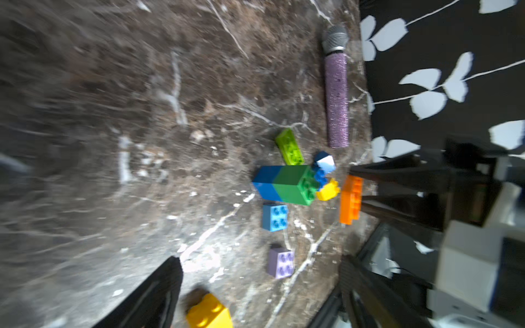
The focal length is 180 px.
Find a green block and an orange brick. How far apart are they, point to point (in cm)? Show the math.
Green block: pixel (296, 186), depth ≈ 20.1 cm
Orange brick: pixel (352, 189), depth ≈ 17.1 cm
Offset in the image plane ≈ 4.6 cm
Depth offset = 20.1 − 17.1 = 3.0 cm
Distance = √(offset in the image plane² + depth offset²) = √(4.6² + 3.0²) = 5.5 cm
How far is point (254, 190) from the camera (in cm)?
25.8
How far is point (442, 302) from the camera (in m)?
0.338
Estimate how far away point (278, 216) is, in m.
0.261
